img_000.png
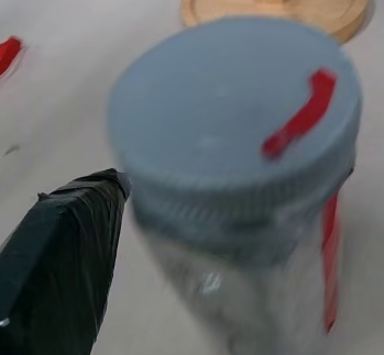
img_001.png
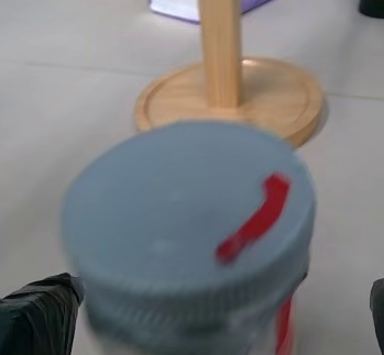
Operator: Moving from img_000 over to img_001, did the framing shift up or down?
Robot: Up.
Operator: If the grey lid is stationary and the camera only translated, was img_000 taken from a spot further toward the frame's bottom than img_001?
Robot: Yes.
